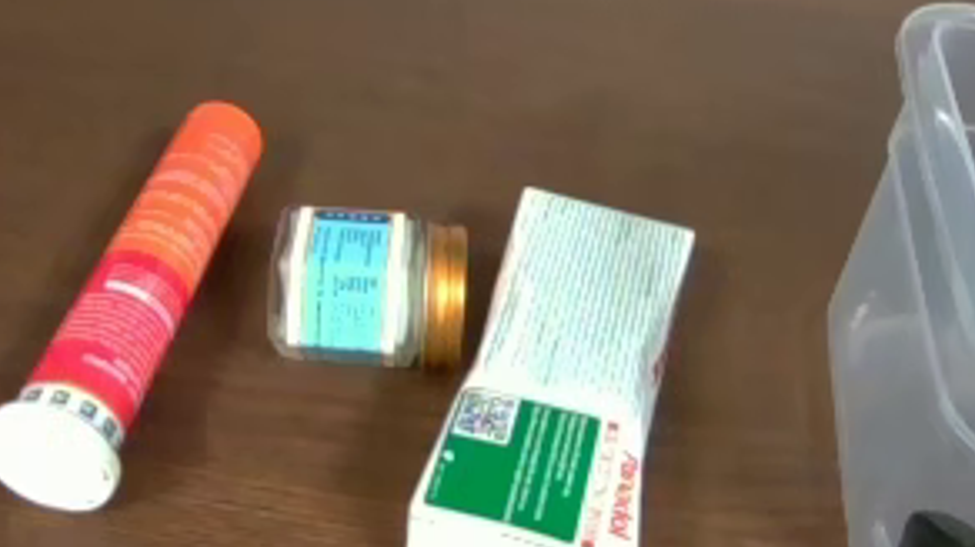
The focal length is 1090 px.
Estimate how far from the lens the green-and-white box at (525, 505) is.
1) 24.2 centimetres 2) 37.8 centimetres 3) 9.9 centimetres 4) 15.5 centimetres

1

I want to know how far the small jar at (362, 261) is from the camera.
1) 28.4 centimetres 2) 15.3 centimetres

1

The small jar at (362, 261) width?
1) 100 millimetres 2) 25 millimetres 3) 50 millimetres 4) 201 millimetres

3

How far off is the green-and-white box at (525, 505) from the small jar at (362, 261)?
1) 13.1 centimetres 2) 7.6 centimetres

2

